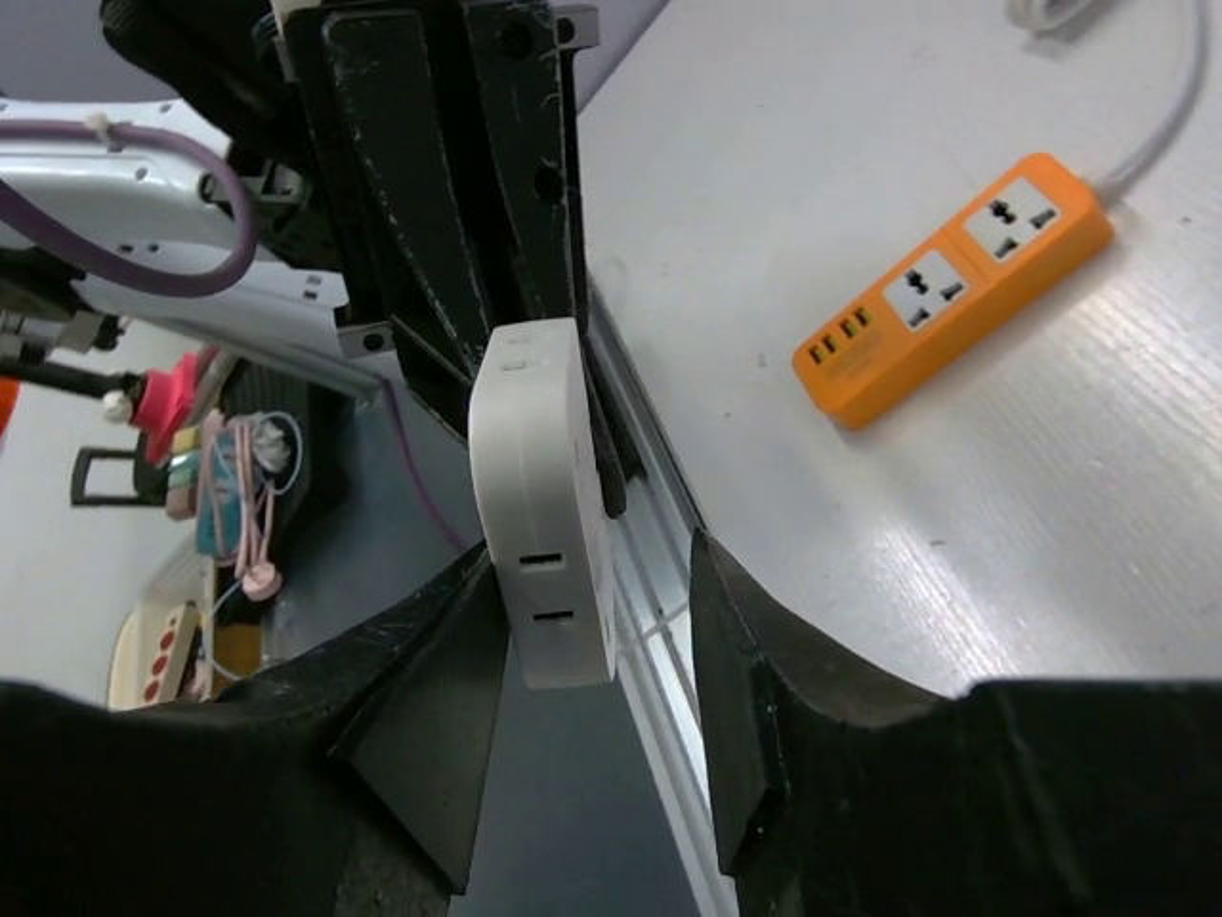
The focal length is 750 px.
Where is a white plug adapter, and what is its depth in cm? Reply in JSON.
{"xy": [527, 421], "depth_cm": 12.1}
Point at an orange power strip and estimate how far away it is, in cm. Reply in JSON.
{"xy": [1037, 224], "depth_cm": 34.6}
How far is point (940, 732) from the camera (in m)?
0.037
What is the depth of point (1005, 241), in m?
0.354
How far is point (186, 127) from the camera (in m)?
0.322
